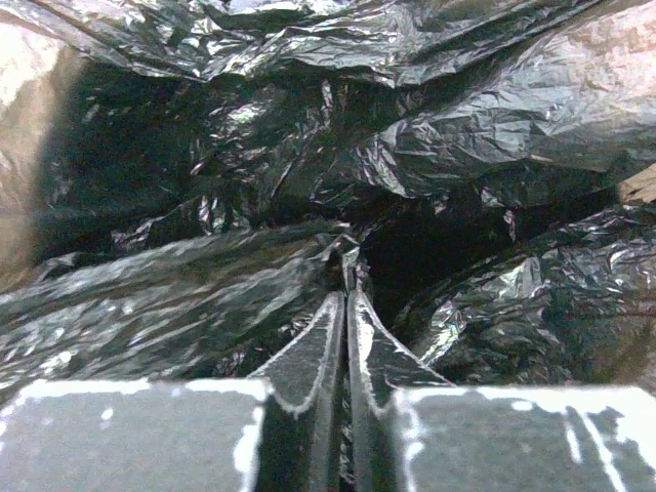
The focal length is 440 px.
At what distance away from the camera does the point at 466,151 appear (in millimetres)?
130

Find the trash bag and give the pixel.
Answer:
(484, 154)

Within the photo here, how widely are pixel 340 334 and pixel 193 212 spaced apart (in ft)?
0.305

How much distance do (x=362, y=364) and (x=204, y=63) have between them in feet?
0.408

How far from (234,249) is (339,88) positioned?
0.213ft

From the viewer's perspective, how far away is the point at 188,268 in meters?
0.143

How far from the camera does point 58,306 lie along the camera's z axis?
0.433ft

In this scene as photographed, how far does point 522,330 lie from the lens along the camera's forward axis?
0.460 feet

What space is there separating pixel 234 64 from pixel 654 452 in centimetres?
16.0

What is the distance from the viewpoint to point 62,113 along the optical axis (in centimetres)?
14.5

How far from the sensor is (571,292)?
0.457 feet

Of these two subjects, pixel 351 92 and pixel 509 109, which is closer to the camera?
pixel 509 109

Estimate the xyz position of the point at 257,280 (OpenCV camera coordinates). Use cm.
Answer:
(-2.2, 1.1, 14.4)

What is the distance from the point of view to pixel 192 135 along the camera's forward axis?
169mm

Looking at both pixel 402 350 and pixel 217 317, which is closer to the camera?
pixel 402 350

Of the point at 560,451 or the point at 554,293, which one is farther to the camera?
the point at 554,293

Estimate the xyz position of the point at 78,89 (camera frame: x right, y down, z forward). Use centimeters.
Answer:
(-8.0, -5.0, 14.6)

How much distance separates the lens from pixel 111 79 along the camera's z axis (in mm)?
150
